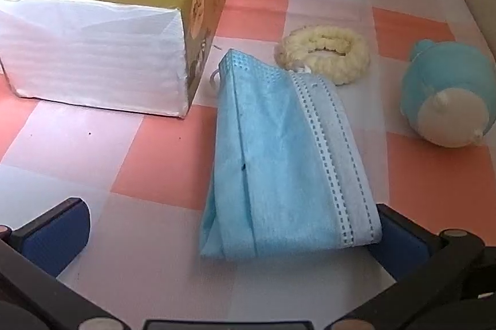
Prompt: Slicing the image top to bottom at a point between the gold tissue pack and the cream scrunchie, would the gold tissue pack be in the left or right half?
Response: left

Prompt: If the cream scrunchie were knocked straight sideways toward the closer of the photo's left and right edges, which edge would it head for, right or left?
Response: right

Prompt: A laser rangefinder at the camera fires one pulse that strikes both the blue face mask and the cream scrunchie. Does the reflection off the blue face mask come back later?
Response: no

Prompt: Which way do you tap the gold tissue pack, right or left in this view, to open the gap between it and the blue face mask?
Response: left

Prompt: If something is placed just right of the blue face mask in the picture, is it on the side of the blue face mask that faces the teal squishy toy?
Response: yes

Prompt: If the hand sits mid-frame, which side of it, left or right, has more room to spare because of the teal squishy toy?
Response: left

